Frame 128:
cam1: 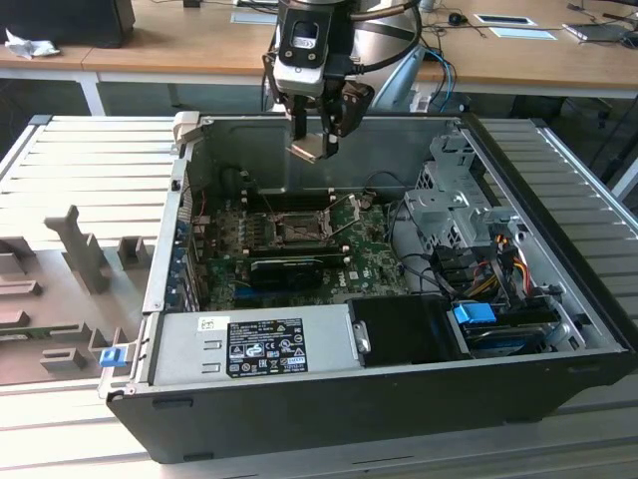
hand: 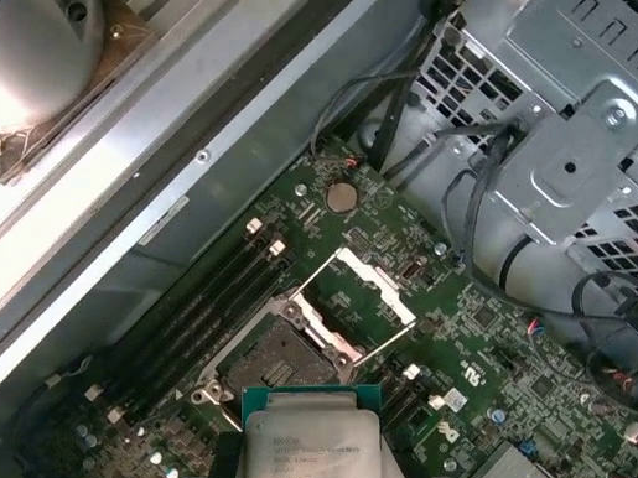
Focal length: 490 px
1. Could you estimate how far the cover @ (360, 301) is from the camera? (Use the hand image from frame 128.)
32.6 cm
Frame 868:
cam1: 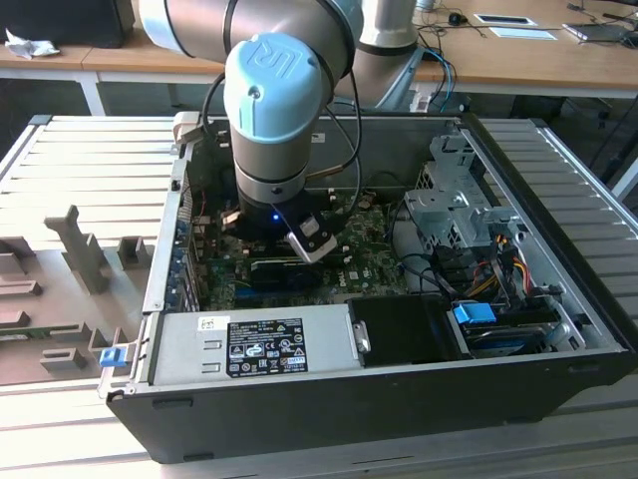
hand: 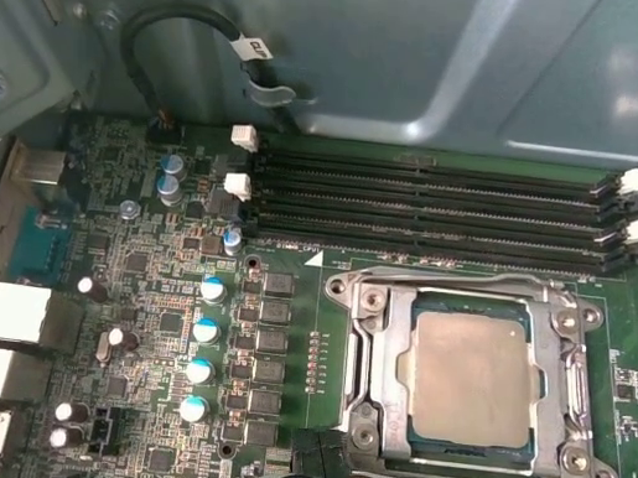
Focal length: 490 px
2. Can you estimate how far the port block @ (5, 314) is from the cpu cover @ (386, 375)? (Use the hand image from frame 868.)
12.2 cm
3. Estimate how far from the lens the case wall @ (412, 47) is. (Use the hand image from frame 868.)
16.3 cm
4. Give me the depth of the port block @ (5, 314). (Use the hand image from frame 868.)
13.9 cm
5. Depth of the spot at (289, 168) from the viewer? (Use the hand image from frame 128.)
33.4 cm
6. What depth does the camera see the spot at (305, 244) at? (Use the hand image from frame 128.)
32.9 cm
